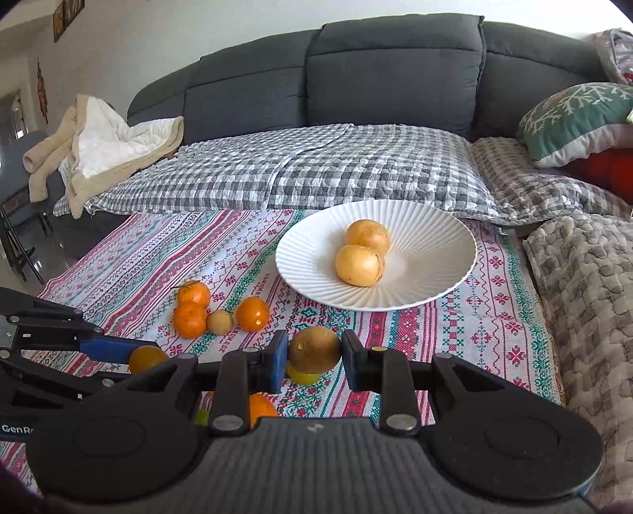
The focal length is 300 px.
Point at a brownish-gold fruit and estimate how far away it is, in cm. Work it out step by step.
Location: (359, 265)
Edge pixels: (335, 261), (383, 270)
Span in pixels = √((383 − 335)² + (270 − 261)²) = 49 px
Actual span ≈ 4.8 cm
Depth = focal length × actual span ÷ span in pixels = 300 × 4.8 ÷ 49 = 29.4 cm
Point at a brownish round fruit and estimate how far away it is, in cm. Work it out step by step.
Location: (315, 346)
Edge pixels: (314, 326), (314, 374)
Span in pixels = 374 − 326 = 48 px
Actual span ≈ 2.4 cm
Depth = focal length × actual span ÷ span in pixels = 300 × 2.4 ÷ 48 = 15.0 cm
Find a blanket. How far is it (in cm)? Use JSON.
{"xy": [104, 150], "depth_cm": 98.9}
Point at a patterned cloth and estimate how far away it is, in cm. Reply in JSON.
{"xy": [489, 322], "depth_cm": 22.1}
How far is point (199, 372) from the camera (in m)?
0.089
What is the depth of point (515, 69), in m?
0.557
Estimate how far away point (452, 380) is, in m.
0.072
